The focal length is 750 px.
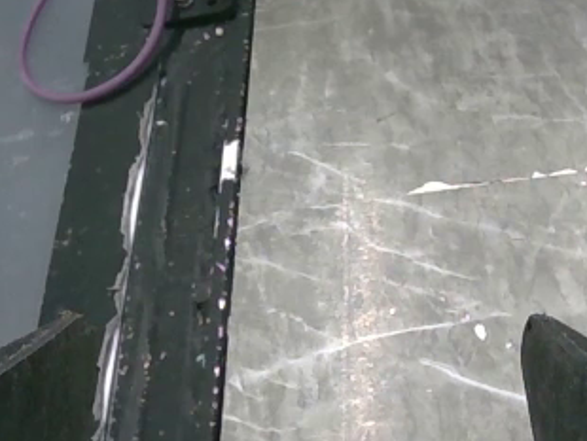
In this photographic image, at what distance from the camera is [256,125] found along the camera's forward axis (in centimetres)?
46.5

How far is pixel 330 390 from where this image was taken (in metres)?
0.368

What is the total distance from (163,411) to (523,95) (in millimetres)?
262

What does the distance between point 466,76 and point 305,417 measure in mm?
216

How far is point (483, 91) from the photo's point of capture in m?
0.426

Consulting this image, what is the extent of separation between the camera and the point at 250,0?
20.44 inches

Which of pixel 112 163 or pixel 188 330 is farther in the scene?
pixel 112 163

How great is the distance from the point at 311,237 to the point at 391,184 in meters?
0.053

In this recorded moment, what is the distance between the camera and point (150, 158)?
0.476 metres

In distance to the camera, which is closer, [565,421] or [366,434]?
[565,421]

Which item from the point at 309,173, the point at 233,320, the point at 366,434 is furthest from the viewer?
the point at 309,173

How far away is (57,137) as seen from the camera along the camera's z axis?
1.677 ft

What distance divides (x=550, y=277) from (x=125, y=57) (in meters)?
0.325

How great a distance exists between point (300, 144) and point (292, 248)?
0.229 feet

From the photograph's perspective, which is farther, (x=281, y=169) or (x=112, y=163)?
(x=112, y=163)

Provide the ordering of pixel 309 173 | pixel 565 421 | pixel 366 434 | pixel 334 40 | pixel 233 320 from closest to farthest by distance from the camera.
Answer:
pixel 565 421 < pixel 366 434 < pixel 233 320 < pixel 309 173 < pixel 334 40

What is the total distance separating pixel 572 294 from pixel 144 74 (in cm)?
31.5

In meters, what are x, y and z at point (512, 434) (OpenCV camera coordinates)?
(0.100, 0.097, 0.331)

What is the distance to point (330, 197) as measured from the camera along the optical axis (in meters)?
0.423

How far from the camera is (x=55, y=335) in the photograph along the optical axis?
0.134m

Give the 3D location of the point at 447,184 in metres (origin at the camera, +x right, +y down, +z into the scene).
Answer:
(0.084, -0.020, 0.403)

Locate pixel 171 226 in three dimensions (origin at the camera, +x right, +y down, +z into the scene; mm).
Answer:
(-72, 4, 447)

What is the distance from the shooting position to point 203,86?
49.4cm
